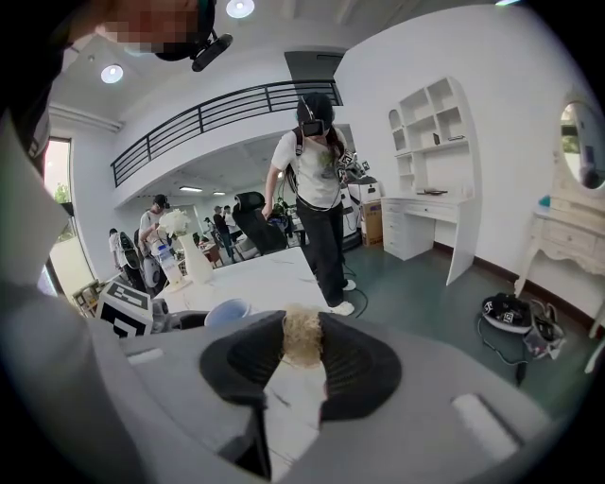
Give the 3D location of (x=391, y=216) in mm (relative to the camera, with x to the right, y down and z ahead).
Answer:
(1075, -305, 1563)

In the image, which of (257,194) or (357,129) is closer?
(257,194)

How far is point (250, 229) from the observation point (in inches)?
48.00

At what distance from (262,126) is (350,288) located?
3.21 m

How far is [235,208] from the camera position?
116.8 cm

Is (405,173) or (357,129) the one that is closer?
(405,173)

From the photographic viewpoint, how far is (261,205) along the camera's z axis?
1.41 metres

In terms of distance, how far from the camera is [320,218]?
927 mm

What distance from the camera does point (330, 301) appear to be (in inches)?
42.93

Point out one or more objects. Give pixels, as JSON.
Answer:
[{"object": "straw-coloured scrubber", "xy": [302, 346]}]

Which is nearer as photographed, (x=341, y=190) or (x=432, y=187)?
(x=432, y=187)

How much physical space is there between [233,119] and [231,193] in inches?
122.42

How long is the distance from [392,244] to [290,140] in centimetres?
167.8

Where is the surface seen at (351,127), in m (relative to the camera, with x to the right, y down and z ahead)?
(1.039, -2.506, 2.532)

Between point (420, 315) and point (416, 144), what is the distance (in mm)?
1861

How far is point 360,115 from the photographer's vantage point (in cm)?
210.5

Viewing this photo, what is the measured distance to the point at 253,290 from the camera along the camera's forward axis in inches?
15.27

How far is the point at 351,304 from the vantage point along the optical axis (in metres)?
1.09
